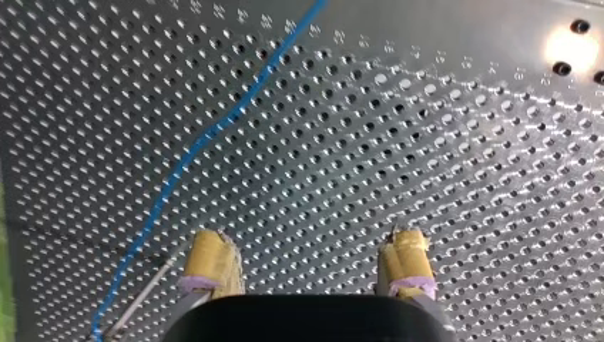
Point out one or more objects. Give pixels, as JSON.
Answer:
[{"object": "cable", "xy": [214, 131]}]

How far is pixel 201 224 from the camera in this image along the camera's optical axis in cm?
44.1

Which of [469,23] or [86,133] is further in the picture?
[86,133]

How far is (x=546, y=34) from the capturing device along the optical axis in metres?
0.311

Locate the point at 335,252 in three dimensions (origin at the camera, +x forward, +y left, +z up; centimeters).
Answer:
(42.4, -3.1, -6.9)

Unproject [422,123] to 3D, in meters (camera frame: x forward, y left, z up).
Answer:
(0.354, -0.098, 0.049)

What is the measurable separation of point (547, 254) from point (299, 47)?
284mm

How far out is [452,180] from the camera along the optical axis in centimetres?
37.0

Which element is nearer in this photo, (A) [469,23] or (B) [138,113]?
(A) [469,23]

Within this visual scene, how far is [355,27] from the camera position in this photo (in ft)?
1.094

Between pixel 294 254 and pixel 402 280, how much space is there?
32.2cm

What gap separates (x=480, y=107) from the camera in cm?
34.0

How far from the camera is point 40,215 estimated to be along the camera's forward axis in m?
0.477

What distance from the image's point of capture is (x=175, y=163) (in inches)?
16.36

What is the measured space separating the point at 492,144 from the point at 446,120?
0.137 ft

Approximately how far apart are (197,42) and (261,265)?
227mm

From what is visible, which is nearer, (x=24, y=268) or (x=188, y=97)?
(x=188, y=97)

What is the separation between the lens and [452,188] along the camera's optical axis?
14.81 inches
